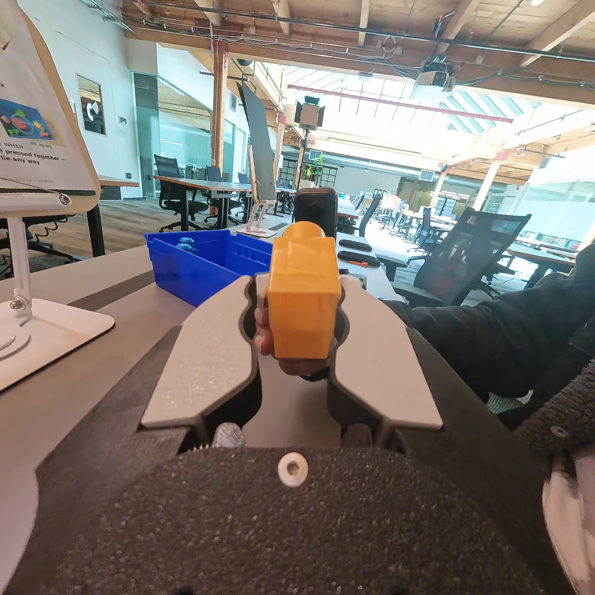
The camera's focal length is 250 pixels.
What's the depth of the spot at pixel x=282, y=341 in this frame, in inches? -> 5.1 in.
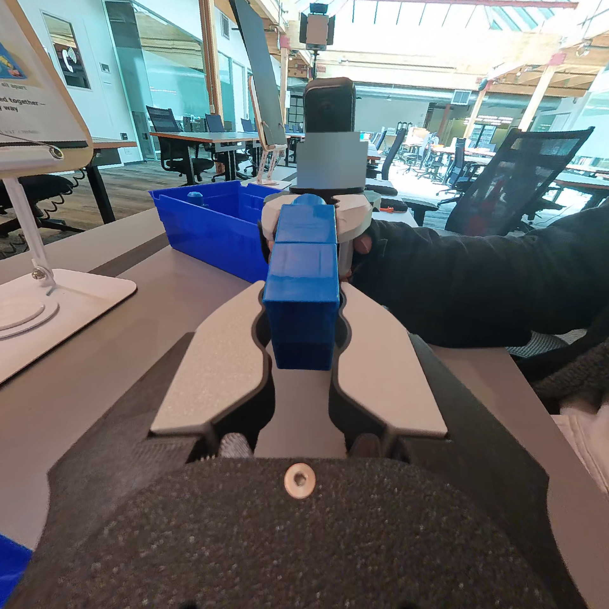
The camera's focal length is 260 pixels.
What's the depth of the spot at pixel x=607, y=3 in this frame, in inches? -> 154.1 in.
